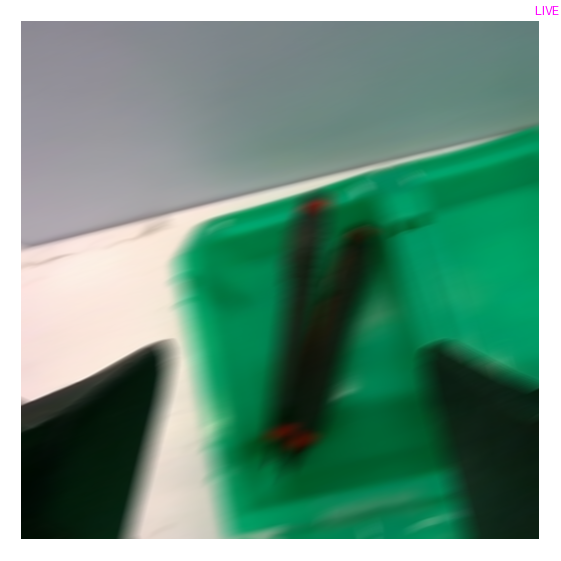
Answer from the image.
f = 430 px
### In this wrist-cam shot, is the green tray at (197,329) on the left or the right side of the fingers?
left

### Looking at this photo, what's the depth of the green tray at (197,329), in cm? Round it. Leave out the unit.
22

